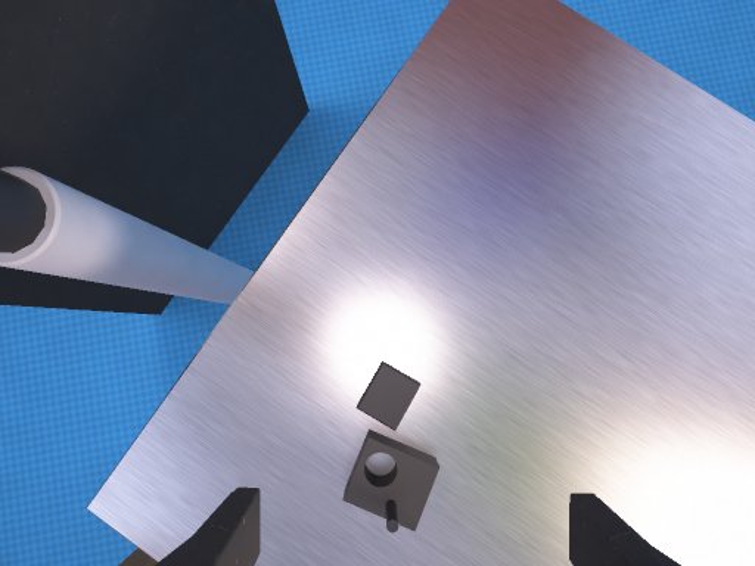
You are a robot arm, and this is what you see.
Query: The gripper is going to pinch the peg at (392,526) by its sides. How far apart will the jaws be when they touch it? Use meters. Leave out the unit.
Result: 0.01
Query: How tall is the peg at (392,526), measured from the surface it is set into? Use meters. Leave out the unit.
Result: 0.04
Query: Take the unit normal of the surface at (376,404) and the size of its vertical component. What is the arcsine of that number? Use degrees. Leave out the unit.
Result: 90
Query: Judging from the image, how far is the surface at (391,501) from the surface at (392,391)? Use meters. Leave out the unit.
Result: 0.08
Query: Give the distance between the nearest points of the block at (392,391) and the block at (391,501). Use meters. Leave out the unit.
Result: 0.01
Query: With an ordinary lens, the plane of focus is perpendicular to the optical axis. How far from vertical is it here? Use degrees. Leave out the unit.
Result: 84
